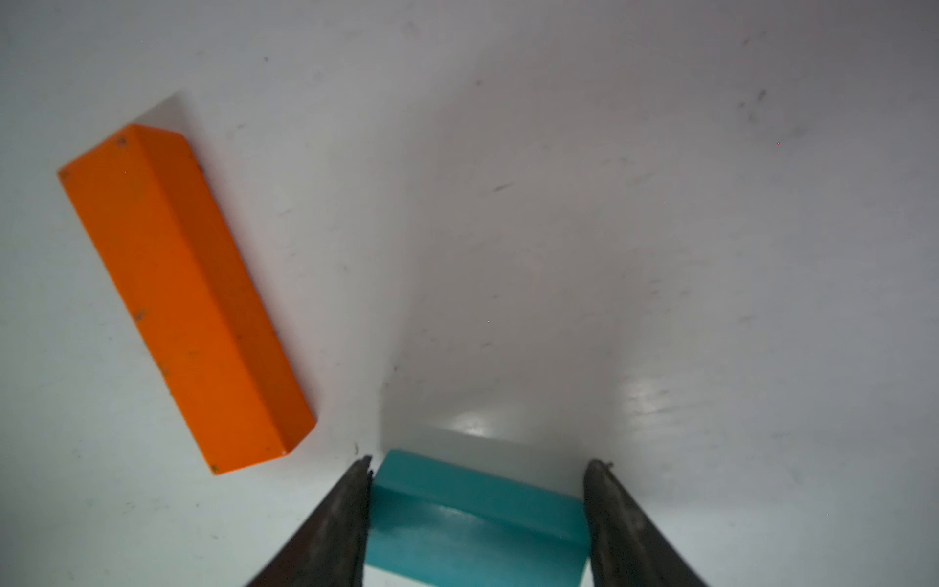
Prompt: whats the distance to the short teal block at (472, 524) from the gripper fingers
(in centimeters)
Response: I estimate 1.3 cm.

